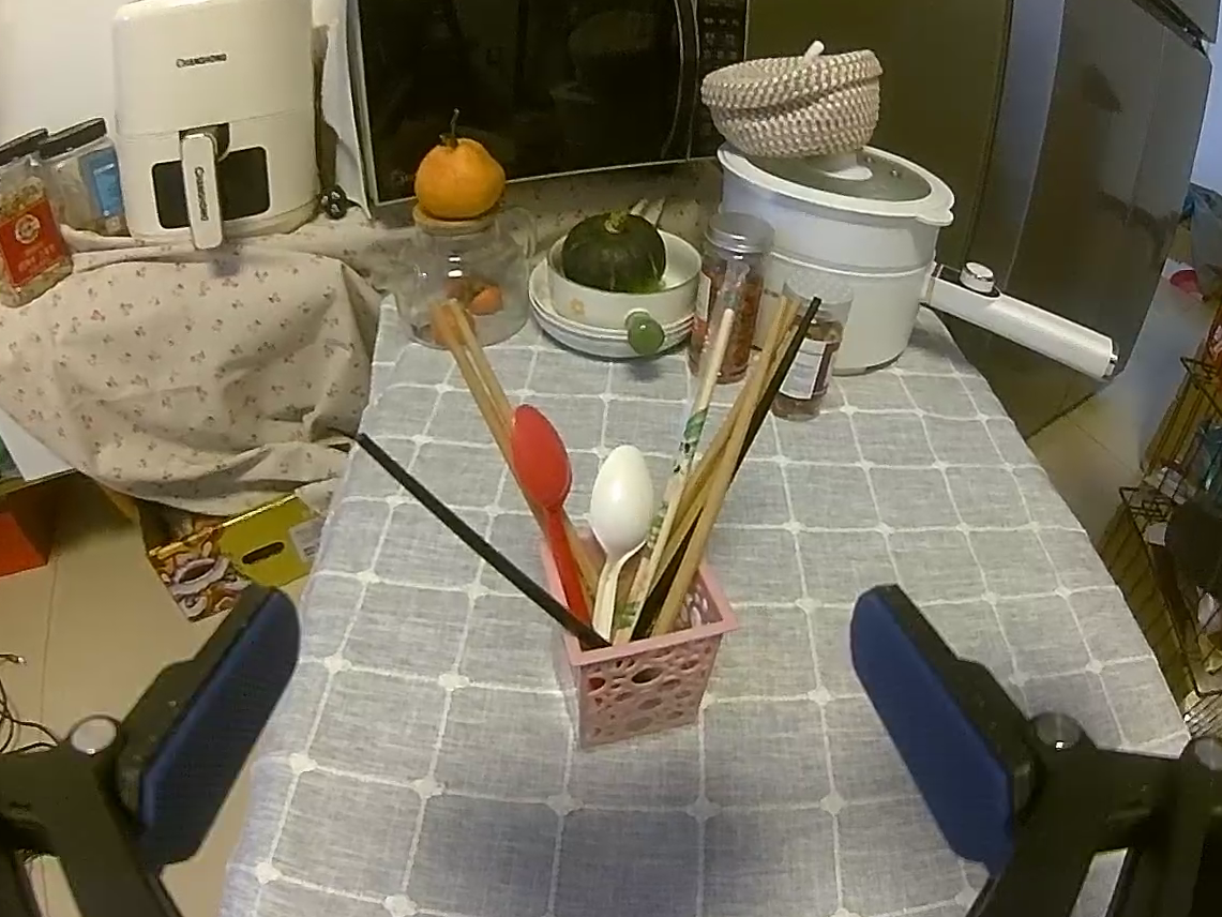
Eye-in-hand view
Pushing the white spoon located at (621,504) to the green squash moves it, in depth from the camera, farther
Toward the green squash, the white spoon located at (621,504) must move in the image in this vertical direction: up.
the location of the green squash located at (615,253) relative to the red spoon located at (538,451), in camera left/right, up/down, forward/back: 2.1 inches right, 6.3 inches up and 12.5 inches forward
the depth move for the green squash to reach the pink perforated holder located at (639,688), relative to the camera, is closer
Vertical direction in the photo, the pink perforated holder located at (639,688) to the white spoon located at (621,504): up.
